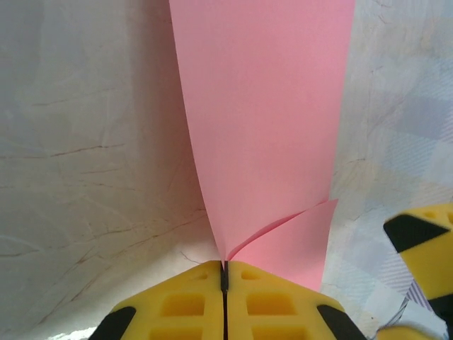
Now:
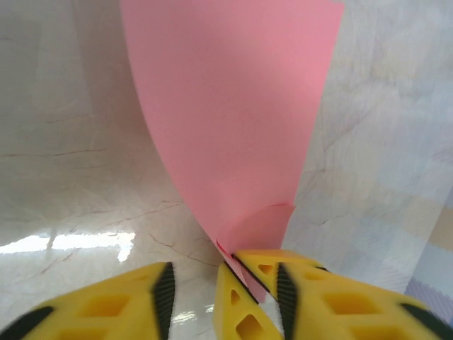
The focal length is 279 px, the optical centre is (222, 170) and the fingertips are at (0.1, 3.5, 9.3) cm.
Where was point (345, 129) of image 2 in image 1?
[388, 110]
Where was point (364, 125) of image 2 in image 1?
[406, 106]
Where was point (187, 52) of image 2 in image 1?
out of view
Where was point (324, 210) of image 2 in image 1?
[360, 202]
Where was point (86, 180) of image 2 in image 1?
[99, 189]
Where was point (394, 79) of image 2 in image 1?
[438, 51]
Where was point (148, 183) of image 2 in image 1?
[179, 188]
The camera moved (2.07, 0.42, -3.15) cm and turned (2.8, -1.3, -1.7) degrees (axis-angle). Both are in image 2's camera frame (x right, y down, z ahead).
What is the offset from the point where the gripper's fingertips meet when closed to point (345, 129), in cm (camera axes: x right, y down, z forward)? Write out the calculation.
Same point in image 1: (388, 110)
Lens distortion: small
Corrected for the turn = (388, 110) rotated by (-2.8, 1.3, 1.7) degrees = (397, 128)
Parallax in x = 397 - 345 = 52 px
Pixels from centre = 397 - 222 = 175 px
Depth = (focal length × move right - pixels from centre × move ahead) / parallax = (279 × 2.07 - 175 × (-3.15)) / 52 = (577.53 - (-551.25)) / 52 = 1128.78 / 52 = 21.7 cm
Right of the camera = (x - centre x) × depth / focal length = (345 - 222) × 21.7 / 279 = 9.6 cm
Down from the camera = (y - centre y) × depth / focal length = (129 - 170) × 21.7 / 279 = -3.2 cm
From the fingertips = (right, down, depth) - fingertips = (9.6, -3.2, 21.7) - (0.1, 3.5, 9.3) = (9.5, -6.7, 12.4) cm
If I closed now, would that point be between the fingertips? no
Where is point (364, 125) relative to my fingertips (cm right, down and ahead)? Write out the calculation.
Same point in image 1: (406, 106)
Lens distortion: small
Corrected for the turn = (406, 106) rotated by (-2.8, 1.3, 1.7) degrees = (415, 125)
Parallax in x = 415 - 364 = 51 px
Pixels from centre = 415 - 222 = 193 px
Depth = (focal length × move right - pixels from centre × move ahead) / parallax = (279 × 2.07 - 193 × (-3.15)) / 51 = (577.53 - (-607.95)) / 51 = 1185.48 / 51 = 23.2 cm
Right of the camera = (x - centre x) × depth / focal length = (364 - 222) × 23.2 / 279 = 11.8 cm
Down from the camera = (y - centre y) × depth / focal length = (125 - 170) × 23.2 / 279 = -3.7 cm
From the fingertips = (right, down, depth) - fingertips = (11.8, -3.7, 23.2) - (0.1, 3.5, 9.3) = (11.7, -7.2, 13.9) cm
If I closed now, would that point be between the fingertips? no
